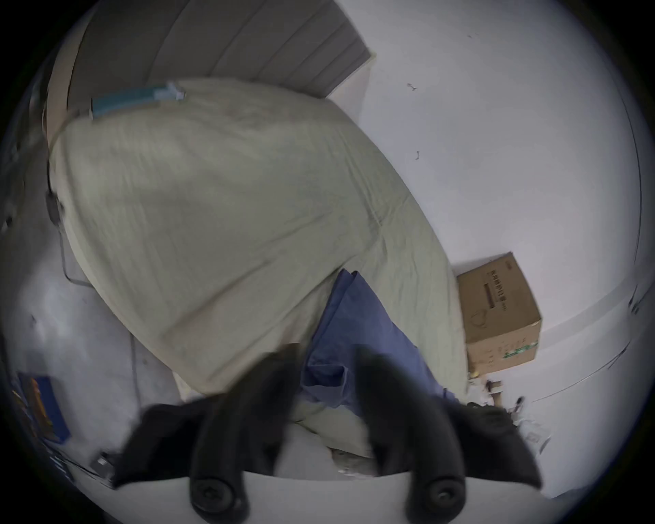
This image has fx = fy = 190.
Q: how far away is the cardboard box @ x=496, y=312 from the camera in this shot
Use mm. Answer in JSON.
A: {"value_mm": 830}
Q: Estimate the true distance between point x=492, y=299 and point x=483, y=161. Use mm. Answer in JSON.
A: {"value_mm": 825}
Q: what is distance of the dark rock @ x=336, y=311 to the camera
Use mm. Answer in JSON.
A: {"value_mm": null}
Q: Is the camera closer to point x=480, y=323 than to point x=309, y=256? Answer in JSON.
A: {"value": false}
